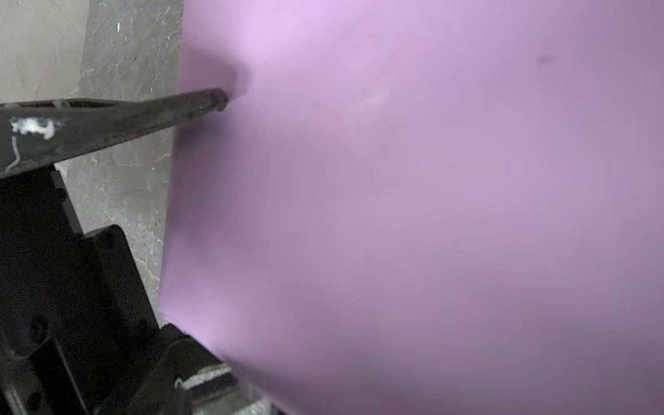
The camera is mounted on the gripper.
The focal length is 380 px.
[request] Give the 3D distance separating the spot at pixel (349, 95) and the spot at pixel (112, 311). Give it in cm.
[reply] 13 centimeters
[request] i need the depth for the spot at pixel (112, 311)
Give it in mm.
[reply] 138 millimeters
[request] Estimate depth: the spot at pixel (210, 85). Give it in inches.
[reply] 4 inches
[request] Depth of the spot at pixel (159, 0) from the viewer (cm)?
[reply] 30 centimeters
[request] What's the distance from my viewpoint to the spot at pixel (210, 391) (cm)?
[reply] 11 centimeters
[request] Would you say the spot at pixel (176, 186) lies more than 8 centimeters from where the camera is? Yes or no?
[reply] yes
